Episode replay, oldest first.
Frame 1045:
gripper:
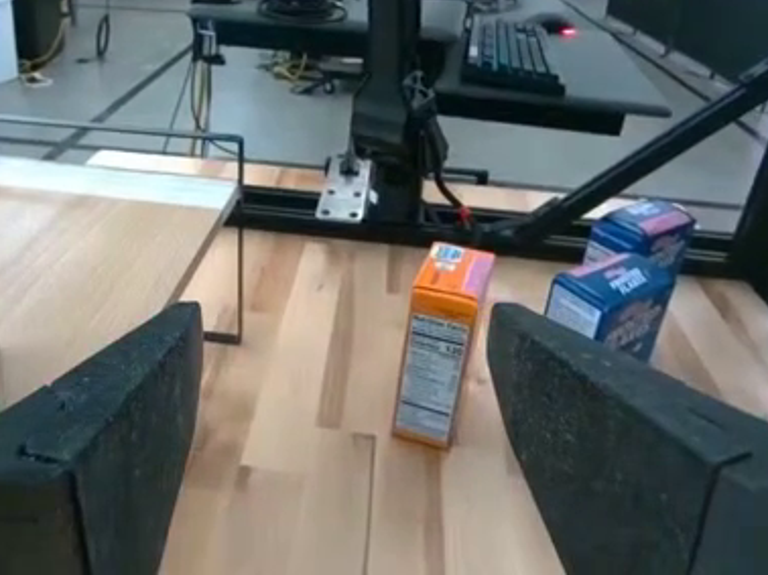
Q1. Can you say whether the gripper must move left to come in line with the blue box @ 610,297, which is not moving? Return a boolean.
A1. false

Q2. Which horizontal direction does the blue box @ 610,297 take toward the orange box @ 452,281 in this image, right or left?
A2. left

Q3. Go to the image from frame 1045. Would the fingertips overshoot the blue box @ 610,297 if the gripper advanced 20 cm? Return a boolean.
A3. false

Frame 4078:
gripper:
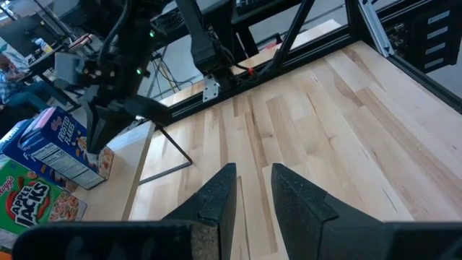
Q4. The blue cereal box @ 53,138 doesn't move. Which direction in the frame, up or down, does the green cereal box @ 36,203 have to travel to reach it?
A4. up

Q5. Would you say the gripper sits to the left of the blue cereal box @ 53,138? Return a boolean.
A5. false

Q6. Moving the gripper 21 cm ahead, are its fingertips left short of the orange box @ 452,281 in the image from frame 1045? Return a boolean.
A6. true

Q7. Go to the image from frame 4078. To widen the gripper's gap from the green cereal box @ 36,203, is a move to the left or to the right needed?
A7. right

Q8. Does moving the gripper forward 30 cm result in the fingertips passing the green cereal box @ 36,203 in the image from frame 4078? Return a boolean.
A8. true

